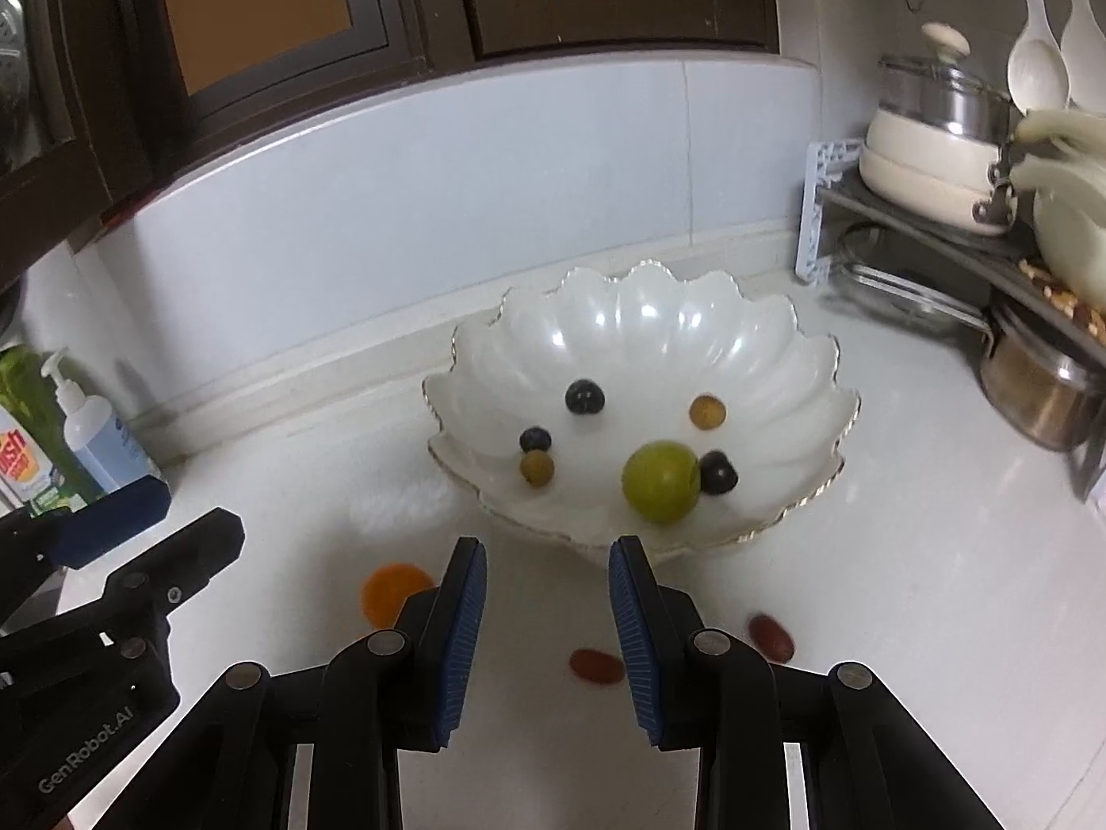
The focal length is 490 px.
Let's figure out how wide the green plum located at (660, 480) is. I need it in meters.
0.046 m
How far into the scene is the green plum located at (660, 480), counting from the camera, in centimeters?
26.8 cm
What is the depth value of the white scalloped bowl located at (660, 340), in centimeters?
40.2 cm
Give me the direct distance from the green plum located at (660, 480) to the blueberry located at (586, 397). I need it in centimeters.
10.8 cm
